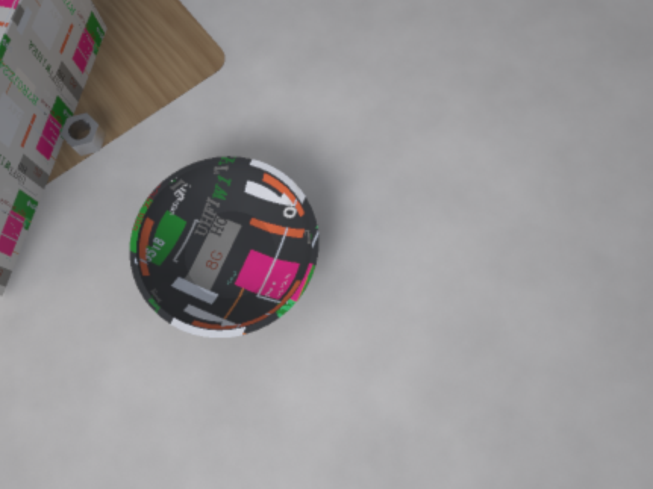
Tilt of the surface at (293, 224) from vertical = 47 degrees
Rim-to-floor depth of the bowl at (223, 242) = 2.5 cm
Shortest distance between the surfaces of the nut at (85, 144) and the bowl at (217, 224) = 7.6 cm
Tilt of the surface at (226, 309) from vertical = 53 degrees
